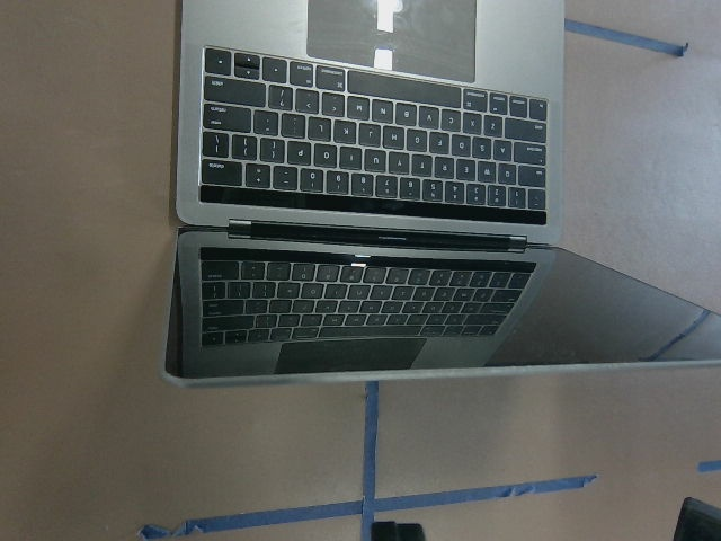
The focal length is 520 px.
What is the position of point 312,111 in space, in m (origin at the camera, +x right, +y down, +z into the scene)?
(-0.034, -0.115, 0.372)

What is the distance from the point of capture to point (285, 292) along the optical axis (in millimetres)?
260

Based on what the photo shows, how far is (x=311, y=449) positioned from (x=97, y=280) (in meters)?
0.187

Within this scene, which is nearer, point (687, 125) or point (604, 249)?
point (604, 249)

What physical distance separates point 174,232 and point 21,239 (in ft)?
0.292

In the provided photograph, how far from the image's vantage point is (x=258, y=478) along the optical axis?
36.8 centimetres

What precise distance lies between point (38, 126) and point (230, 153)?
11.7cm

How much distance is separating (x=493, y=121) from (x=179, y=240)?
26.0cm

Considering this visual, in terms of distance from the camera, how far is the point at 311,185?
1.220 ft

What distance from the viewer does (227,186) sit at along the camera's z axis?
354 mm

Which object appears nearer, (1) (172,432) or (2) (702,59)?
(1) (172,432)

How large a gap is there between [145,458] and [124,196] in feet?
0.565

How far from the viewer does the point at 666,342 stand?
0.247 m

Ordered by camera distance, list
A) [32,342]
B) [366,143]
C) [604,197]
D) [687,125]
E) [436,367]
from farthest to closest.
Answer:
1. [687,125]
2. [604,197]
3. [366,143]
4. [32,342]
5. [436,367]

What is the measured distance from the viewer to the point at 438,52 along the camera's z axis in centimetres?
40.5

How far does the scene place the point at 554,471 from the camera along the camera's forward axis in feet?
1.472

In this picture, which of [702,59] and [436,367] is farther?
[702,59]

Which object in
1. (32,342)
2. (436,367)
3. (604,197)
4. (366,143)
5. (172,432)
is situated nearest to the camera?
(436,367)

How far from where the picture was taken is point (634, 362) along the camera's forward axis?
0.219 meters

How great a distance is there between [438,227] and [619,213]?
186 millimetres

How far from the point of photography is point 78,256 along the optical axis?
333 mm

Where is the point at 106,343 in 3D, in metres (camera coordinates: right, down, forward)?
(-0.164, 0.045, 0.338)

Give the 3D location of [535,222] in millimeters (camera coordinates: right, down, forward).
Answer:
(144, -42, 432)
